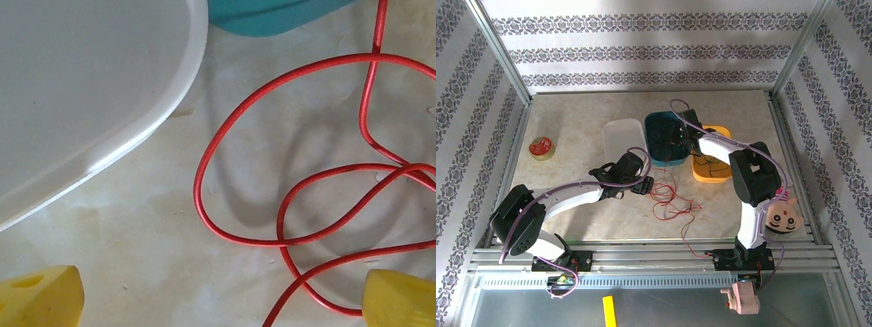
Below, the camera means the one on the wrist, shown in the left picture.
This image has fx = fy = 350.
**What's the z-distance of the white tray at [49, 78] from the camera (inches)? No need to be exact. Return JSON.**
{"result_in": 6}

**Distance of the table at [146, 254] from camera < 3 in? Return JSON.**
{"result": false}

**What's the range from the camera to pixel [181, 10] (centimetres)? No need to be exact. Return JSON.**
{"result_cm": 12}

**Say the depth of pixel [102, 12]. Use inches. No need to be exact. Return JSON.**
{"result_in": 7}

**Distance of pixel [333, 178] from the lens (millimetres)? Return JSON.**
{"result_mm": 177}

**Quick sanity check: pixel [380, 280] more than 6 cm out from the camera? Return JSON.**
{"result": true}

